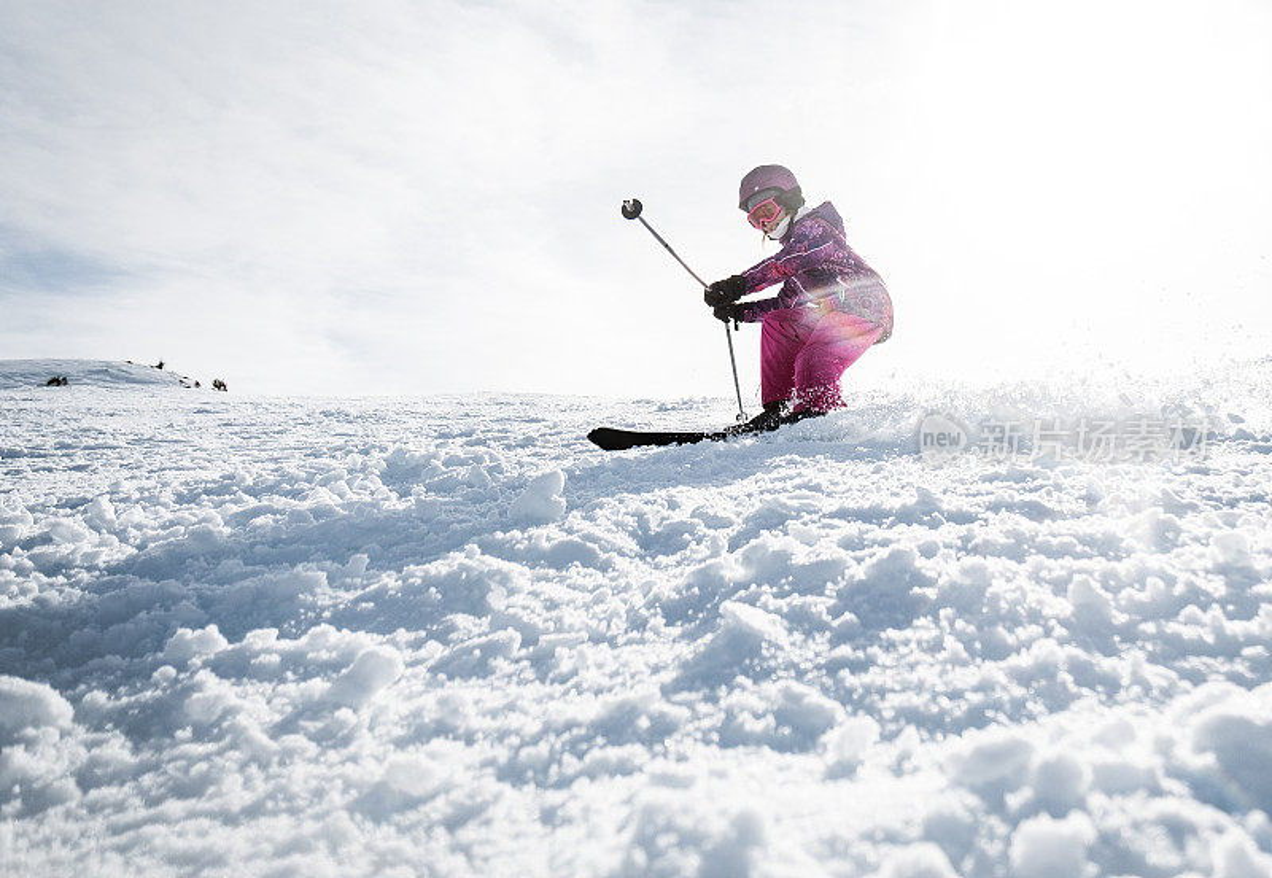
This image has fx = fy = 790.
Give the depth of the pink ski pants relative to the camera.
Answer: 3.19 meters
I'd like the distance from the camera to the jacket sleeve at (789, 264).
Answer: 3.08 meters
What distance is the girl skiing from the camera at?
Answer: 3.05 meters
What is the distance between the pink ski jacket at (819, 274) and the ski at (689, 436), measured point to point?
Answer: 0.86 meters
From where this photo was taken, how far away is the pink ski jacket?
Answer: 3.07 meters
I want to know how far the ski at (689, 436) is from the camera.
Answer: 2.80 meters
